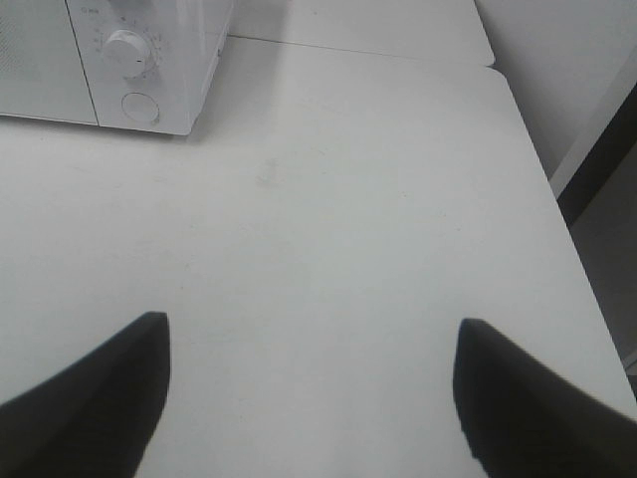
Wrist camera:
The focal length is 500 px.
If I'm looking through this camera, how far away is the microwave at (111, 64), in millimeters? 437 millimeters
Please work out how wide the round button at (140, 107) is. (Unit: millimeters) 35 millimeters
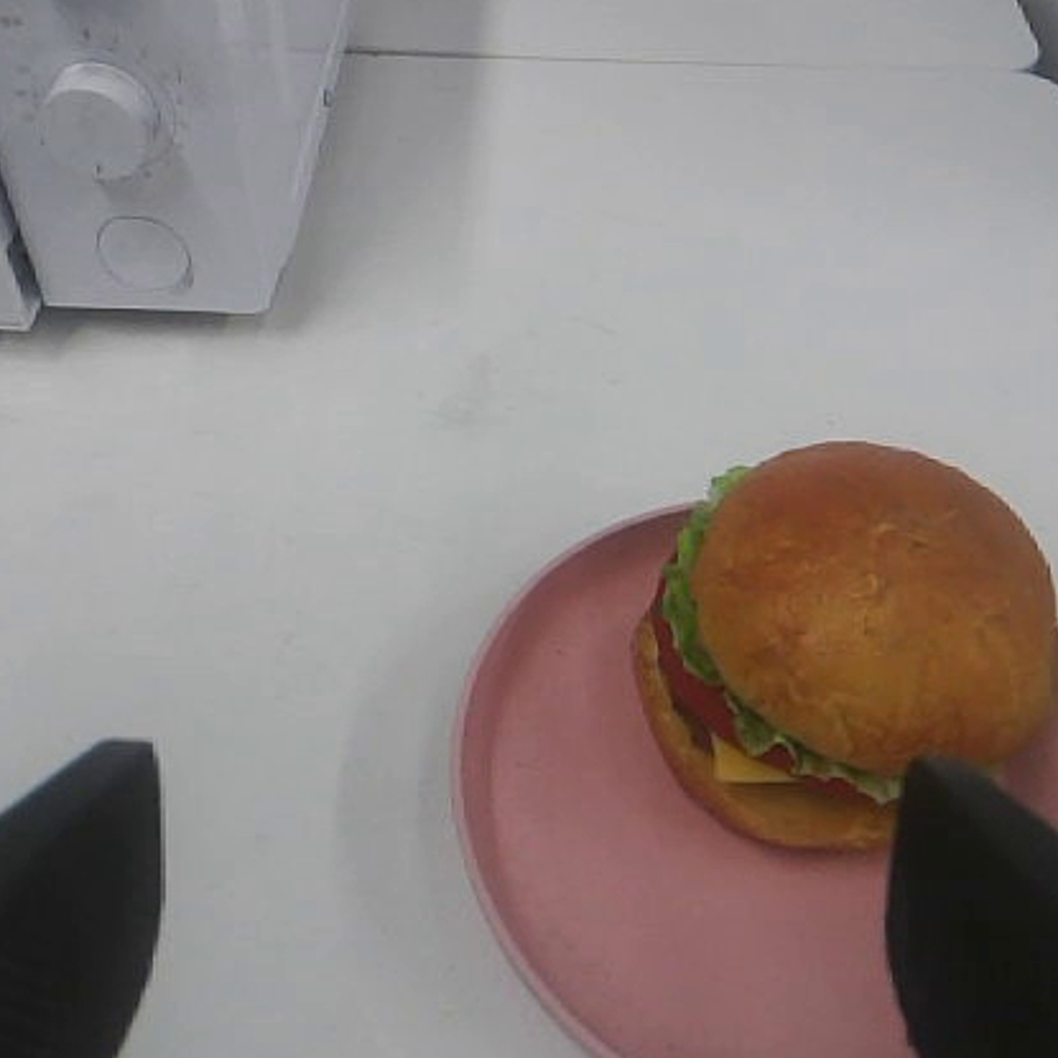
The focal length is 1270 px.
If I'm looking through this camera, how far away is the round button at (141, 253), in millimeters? 497 millimeters
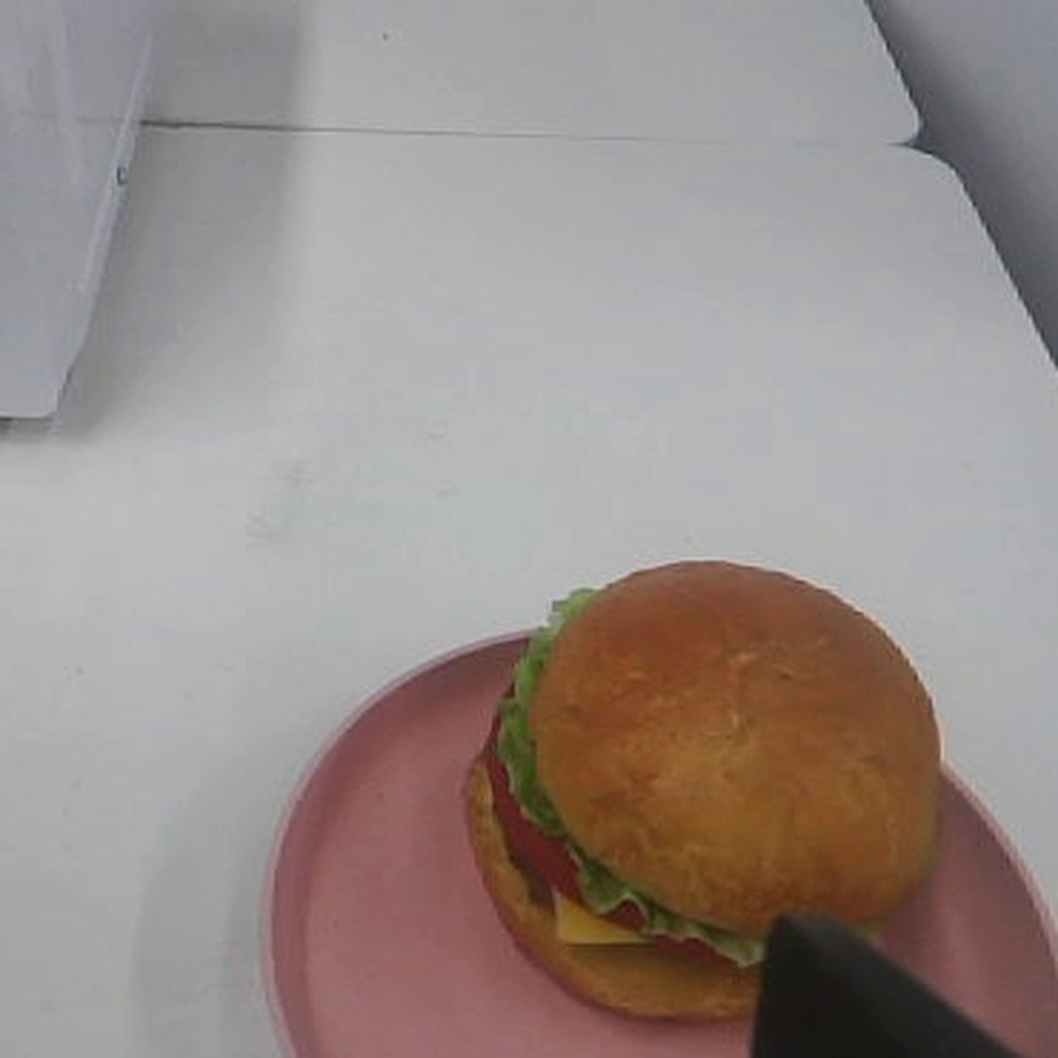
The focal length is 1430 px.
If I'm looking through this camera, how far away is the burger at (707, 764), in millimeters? 315 millimeters
